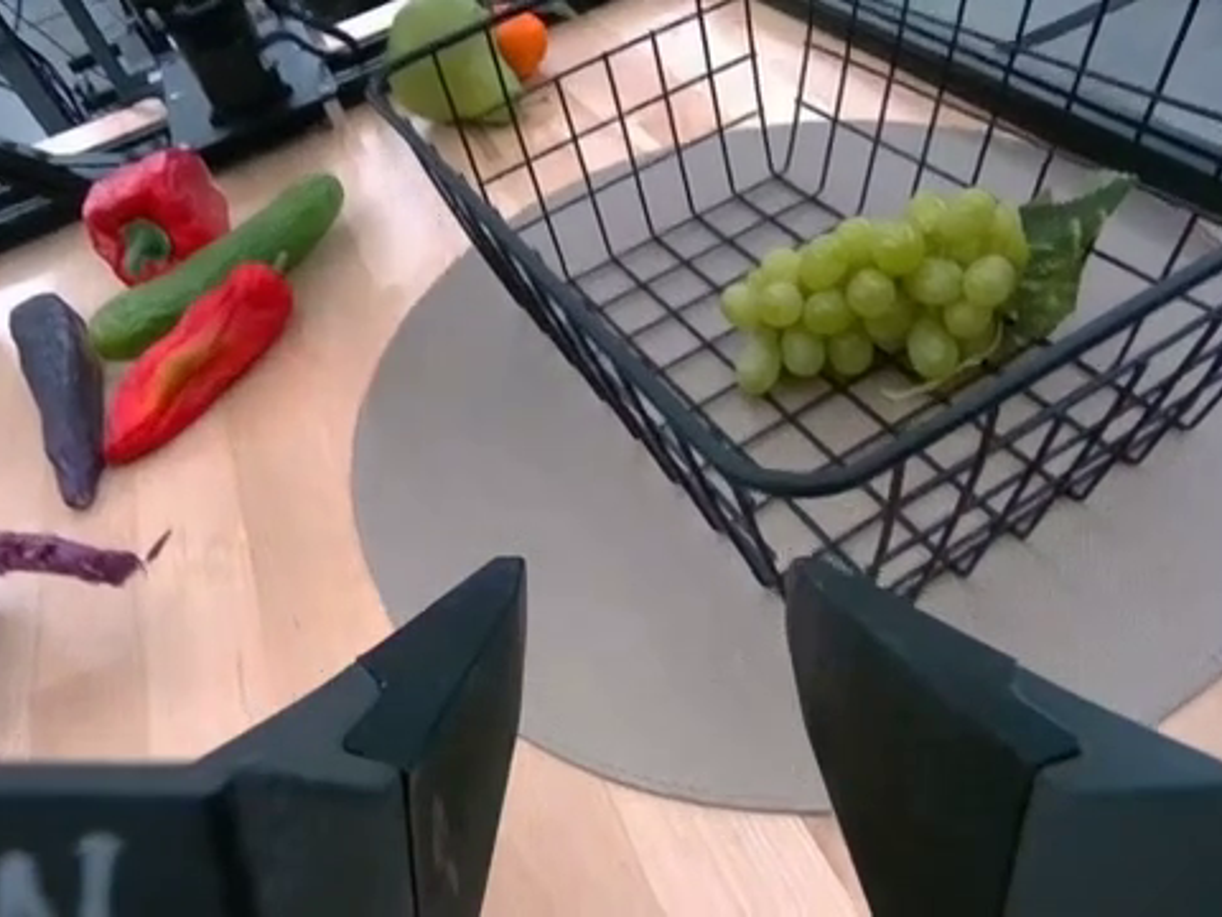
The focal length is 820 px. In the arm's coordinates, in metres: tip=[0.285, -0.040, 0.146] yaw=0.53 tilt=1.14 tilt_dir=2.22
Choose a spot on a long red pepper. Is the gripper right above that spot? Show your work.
Long red pepper: pixel (189, 368)
Spot straight below the gripper: (770, 903)
Gap right in the image ≈ -0.243 m
Gap up in the image ≈ 0.244 m
Image right, in the arm's axes = (cos(yaw), sin(yaw)) = (cos(0.53), sin(0.53)) = (0.863, 0.506)
Image up, in the arm's axes = (-sin(yaw), cos(yaw)) = (-0.506, 0.863)
Move = gap right × image right + gap up × image up = -0.243 × (0.863, 0.506) + 0.244 × (-0.506, 0.863) = (-0.333, 0.088) m
Goal = tip + move = (0.285, -0.040) + (-0.333, 0.088) = (-0.048, 0.048) m
Length of the move = √((-0.333)² + 0.088²) = 0.344 m
Lined up (within 0.02 m)? 0.344 ≥ 0.02, so no
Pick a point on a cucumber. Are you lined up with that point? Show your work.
Cucumber: pixel (278, 233)
Spot straight below the gripper: (770, 903)
Gap right in the image ≈ -0.220 m
Gap up in the image ≈ 0.346 m
Image right, in the arm's axes = (cos(yaw), sin(yaw)) = (cos(0.53), sin(0.53)) = (0.863, 0.506)
Image up, in the arm's axes = (-sin(yaw), cos(yaw)) = (-0.506, 0.863)
Move = gap right × image right + gap up × image up = -0.220 × (0.863, 0.506) + 0.346 × (-0.506, 0.863) = (-0.365, 0.187) m
Goal = tip + move = (0.285, -0.040) + (-0.365, 0.187) = (-0.080, 0.147) m
Length of the move = √((-0.365)² + 0.187²) = 0.410 m
Lined up (within 0.02 m)? 0.410 ≥ 0.02, so no
